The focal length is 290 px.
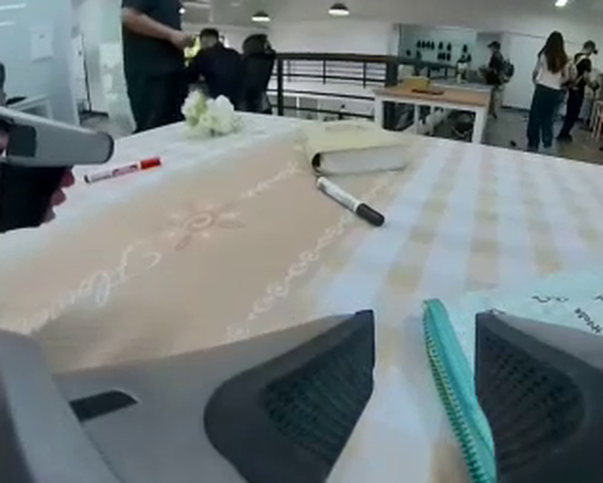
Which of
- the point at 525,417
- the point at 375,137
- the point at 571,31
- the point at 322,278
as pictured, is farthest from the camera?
the point at 571,31

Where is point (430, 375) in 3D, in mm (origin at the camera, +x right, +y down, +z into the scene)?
(80, 96, 181)

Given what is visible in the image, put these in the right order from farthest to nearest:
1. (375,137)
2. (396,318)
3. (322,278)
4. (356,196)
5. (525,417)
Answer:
1. (375,137)
2. (356,196)
3. (322,278)
4. (396,318)
5. (525,417)

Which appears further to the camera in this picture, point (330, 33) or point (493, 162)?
point (330, 33)

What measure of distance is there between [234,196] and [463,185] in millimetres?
350

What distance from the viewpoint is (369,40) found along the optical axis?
4.105 meters

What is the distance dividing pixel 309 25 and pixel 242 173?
5287 millimetres

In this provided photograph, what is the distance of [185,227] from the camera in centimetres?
38.4

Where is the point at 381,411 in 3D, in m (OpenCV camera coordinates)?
(0.041, 0.108, 0.171)

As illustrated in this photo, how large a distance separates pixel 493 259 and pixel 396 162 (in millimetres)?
277

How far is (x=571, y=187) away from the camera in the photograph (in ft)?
1.098

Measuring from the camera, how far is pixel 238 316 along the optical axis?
25.7 centimetres

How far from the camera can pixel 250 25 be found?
4549mm

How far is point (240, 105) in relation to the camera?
8.128 feet

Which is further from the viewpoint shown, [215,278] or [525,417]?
[215,278]

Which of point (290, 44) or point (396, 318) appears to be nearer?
point (396, 318)

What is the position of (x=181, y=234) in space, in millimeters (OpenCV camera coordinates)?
(-145, -5, 369)

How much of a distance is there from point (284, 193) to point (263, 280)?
18.1 cm

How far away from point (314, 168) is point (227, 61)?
8.045 ft

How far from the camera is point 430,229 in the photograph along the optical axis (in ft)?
1.033

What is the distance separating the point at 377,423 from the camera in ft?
0.544

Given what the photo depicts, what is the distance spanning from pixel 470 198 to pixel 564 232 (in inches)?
5.56

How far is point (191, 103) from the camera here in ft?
2.325
